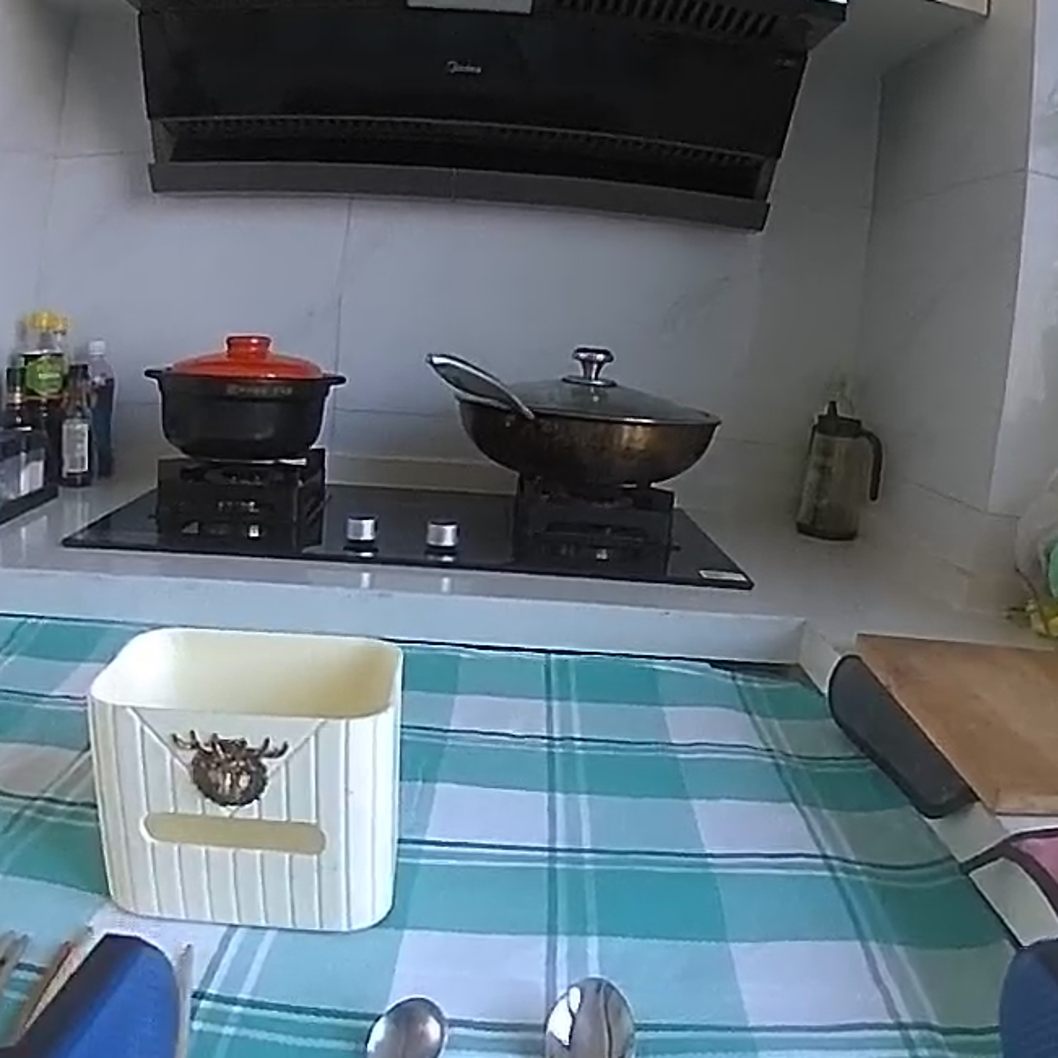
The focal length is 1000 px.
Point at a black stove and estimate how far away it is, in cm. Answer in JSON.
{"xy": [210, 507], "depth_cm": 111.5}
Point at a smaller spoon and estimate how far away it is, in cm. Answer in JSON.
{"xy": [400, 1050], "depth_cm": 40.8}
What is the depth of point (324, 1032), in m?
0.432
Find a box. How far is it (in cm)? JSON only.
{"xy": [246, 756], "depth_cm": 46.8}
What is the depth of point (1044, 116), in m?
0.913
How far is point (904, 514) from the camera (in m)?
1.256
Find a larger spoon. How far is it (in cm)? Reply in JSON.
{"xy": [589, 1042], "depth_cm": 42.2}
